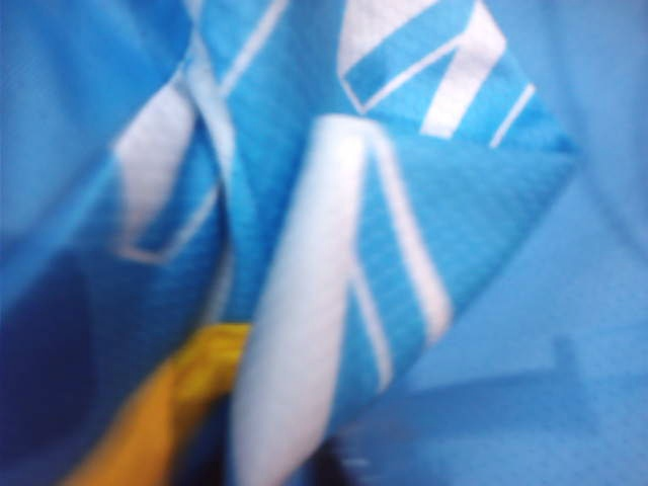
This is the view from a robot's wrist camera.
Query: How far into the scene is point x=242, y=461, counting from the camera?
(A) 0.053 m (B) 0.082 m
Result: B
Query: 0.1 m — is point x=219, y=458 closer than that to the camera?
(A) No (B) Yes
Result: B
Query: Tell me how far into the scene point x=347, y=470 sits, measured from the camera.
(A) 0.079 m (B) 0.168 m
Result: A
